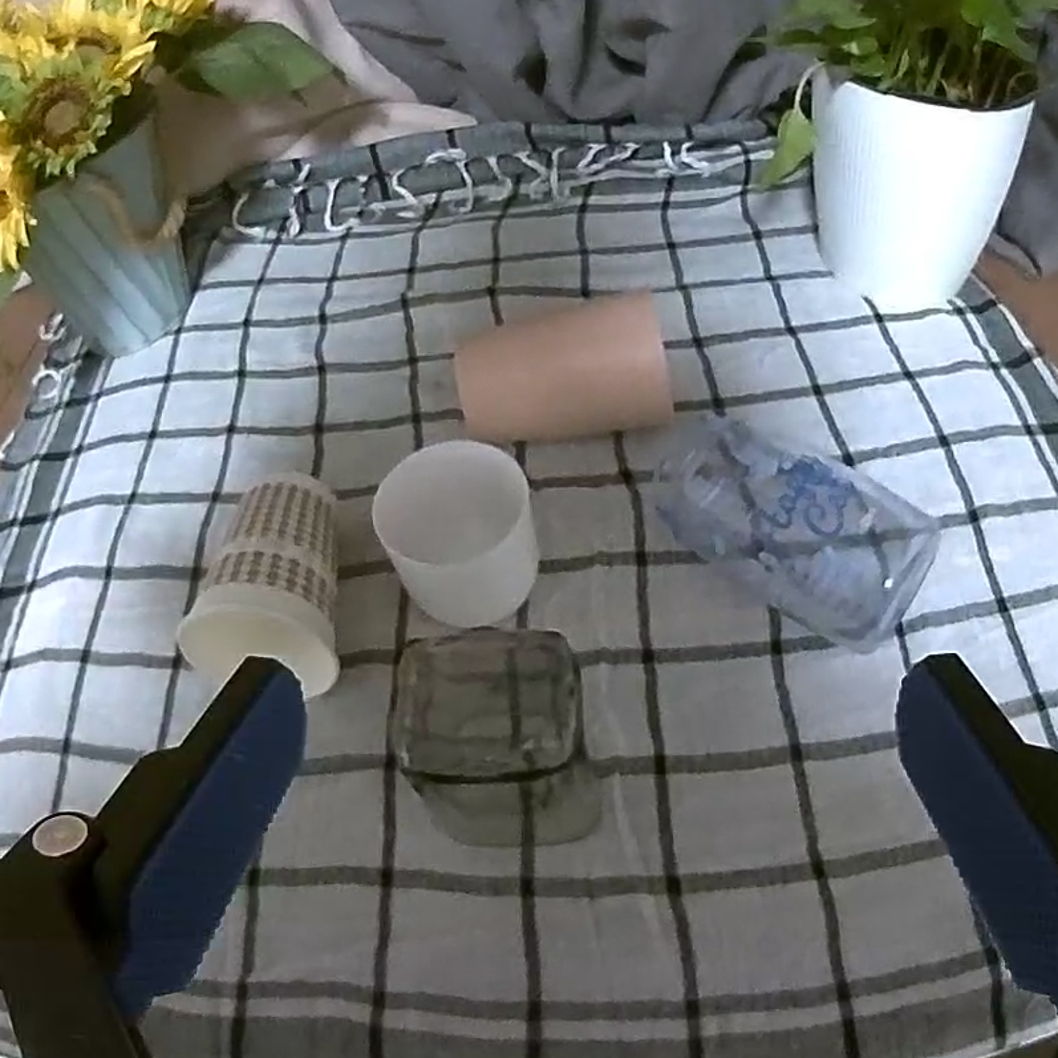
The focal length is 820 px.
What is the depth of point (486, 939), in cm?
27.3
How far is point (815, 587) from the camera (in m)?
0.317
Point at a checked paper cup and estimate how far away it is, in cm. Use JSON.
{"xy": [270, 578], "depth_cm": 32.1}
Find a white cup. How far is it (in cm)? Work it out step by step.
Pixel: (458, 531)
Edge pixels: (381, 545), (534, 523)
Size in the image = √((534 - 381)² + (545 - 523)²) = 155 px
True size ≈ 6.5 cm
Distance = focal length · true size / size in the image = 820 · 6.5 / 155 = 34.4 cm
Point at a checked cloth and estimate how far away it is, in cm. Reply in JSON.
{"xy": [721, 870], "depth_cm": 28.8}
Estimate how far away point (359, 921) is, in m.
0.277
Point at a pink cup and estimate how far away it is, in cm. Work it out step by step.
Pixel: (564, 369)
Edge pixels: (457, 390), (666, 356)
Size in the image = √((666 - 457)² + (390 - 356)²) = 212 px
True size ≈ 10.7 cm
Distance = focal length · true size / size in the image = 820 · 10.7 / 212 = 41.4 cm
